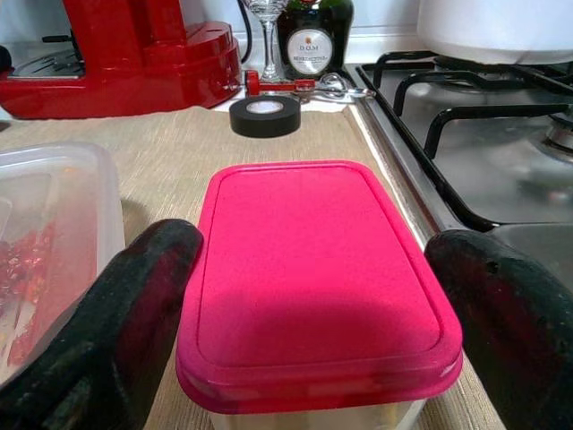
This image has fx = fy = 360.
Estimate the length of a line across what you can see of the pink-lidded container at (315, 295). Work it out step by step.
Physical size ≈ 5.9 cm
Edge pixels: (184, 295), (444, 295)
Size in pixels = 444 - 184 = 260 px
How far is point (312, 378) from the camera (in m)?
0.069
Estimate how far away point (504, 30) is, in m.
0.334
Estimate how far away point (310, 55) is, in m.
0.443
